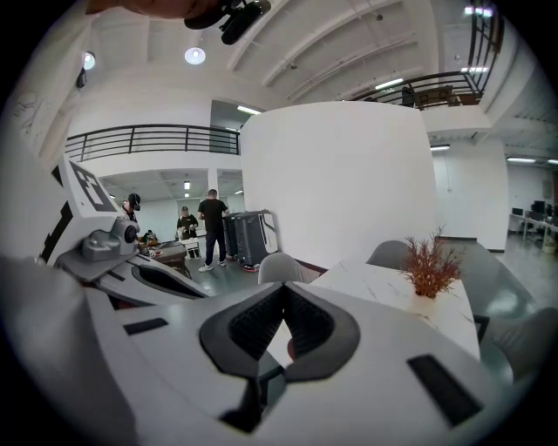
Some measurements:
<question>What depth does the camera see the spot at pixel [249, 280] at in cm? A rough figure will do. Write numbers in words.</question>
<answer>two hundred seventeen centimetres</answer>
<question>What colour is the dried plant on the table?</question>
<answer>The plant is reddish-brown.</answer>
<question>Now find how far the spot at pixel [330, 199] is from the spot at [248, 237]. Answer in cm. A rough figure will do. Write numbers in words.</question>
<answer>one hundred fifty-nine centimetres</answer>
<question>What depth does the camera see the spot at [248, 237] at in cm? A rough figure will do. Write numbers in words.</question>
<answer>two hundred forty-three centimetres</answer>
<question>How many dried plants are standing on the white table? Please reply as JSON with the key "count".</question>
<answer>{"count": 1}</answer>
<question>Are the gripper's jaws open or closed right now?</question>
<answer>The gripper's jaws look closed, with their tips together.</answer>
